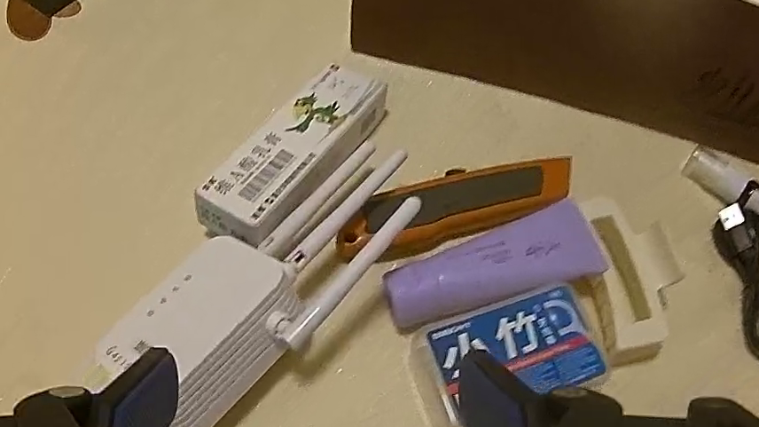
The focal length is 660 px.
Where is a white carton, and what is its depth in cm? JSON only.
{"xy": [295, 161], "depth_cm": 33.3}
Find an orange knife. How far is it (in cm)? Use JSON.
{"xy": [464, 205], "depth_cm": 34.0}
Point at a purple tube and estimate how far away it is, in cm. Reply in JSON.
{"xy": [495, 272], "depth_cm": 30.6}
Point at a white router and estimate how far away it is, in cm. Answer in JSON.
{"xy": [207, 338], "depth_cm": 27.0}
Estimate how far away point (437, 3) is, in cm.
37.1
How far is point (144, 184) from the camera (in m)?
0.37
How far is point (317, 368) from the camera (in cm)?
31.0
